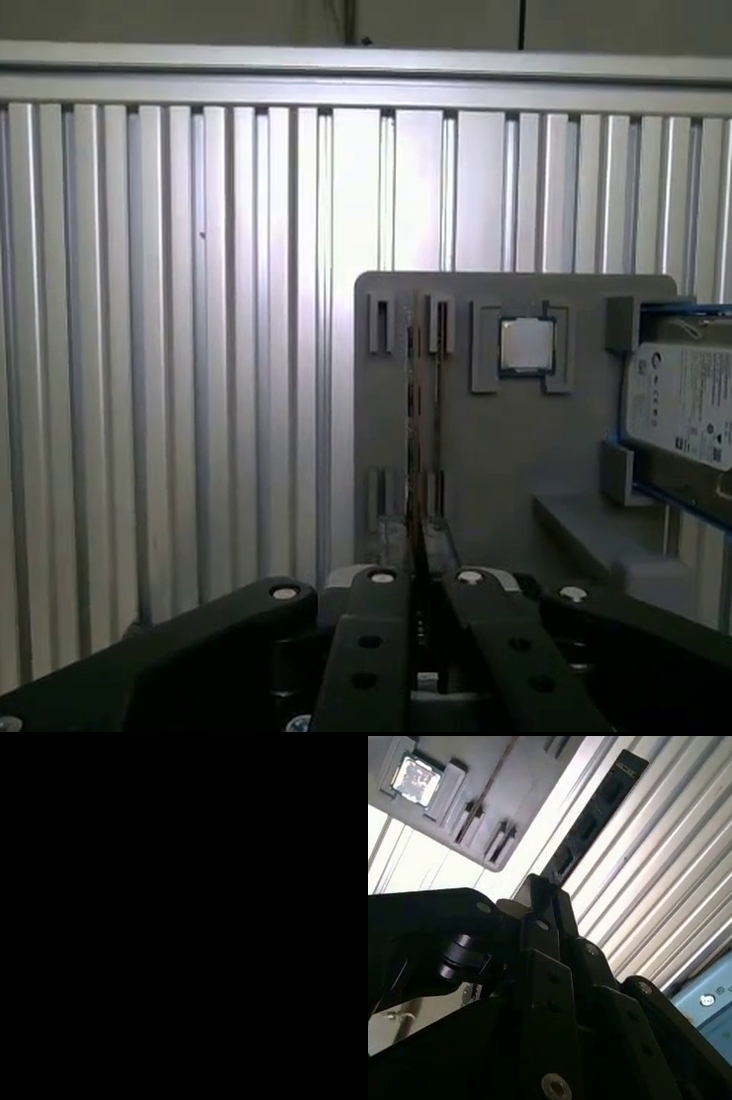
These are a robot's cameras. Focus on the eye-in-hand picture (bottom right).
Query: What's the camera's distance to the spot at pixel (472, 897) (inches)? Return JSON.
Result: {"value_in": 4.4}
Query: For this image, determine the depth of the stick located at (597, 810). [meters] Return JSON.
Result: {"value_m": 0.144}
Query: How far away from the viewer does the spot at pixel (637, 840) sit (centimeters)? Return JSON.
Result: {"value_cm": 38.4}
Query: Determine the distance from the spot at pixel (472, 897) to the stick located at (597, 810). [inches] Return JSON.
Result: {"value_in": 2.4}
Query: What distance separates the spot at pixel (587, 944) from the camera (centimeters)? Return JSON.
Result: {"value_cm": 12.7}
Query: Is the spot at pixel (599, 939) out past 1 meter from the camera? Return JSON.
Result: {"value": false}
